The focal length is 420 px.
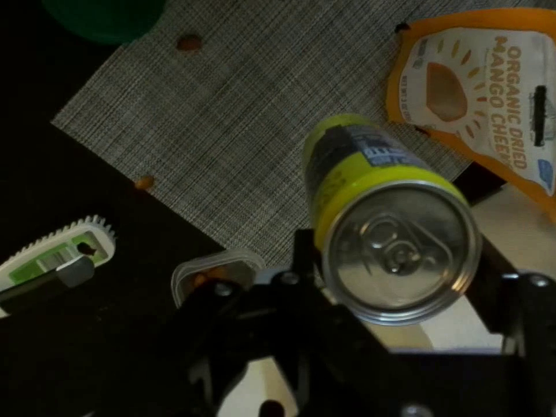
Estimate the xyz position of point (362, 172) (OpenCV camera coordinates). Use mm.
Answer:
(30, -13, 148)

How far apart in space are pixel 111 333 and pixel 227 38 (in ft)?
1.032

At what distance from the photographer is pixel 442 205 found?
0.462 feet

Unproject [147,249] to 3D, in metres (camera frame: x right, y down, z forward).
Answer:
(-0.124, 0.039, 0.418)

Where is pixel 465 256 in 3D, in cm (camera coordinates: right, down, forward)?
(6.6, 1.7, 14.5)

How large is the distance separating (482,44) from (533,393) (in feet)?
0.996

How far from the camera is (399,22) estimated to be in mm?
383

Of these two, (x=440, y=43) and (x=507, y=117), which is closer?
(x=507, y=117)

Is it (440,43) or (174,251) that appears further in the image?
(174,251)

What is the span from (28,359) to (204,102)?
1.021 feet

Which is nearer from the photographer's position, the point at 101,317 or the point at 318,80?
the point at 318,80

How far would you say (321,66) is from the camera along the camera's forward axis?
0.383 meters

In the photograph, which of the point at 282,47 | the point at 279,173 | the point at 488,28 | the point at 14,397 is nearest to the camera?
the point at 488,28

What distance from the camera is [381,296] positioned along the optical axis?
0.150 meters

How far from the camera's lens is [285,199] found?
0.432 m

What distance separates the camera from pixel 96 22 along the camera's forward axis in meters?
0.323

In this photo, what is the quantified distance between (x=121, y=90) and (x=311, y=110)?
0.164 metres

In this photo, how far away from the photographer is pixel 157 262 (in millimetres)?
428

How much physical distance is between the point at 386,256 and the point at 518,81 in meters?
0.222

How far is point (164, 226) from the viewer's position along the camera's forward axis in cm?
41.3

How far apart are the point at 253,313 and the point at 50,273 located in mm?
280

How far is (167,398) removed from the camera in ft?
0.267

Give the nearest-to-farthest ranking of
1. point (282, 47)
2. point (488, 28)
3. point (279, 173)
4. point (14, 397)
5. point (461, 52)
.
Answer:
1. point (488, 28)
2. point (461, 52)
3. point (282, 47)
4. point (279, 173)
5. point (14, 397)
